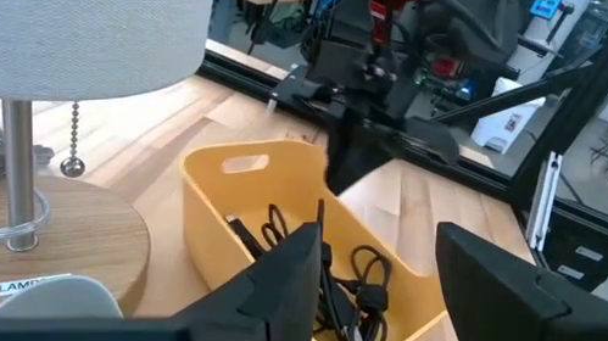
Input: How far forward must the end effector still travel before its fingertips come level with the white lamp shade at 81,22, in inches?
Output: 1.5 inches more.
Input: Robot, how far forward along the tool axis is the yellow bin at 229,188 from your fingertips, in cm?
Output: The yellow bin at 229,188 is 21.7 centimetres ahead.
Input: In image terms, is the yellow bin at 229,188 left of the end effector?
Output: yes
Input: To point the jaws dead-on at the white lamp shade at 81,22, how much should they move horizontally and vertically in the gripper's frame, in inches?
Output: Move the gripper 3.8 inches left and 2.3 inches up.
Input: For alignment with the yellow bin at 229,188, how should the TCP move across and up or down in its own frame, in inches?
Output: The sideways and vertical offset from the gripper's axis to the yellow bin at 229,188 is 4.3 inches left and 2.8 inches down.
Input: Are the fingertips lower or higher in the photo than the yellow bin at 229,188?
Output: The fingertips are lower in the photo.
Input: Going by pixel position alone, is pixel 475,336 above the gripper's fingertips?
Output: No.
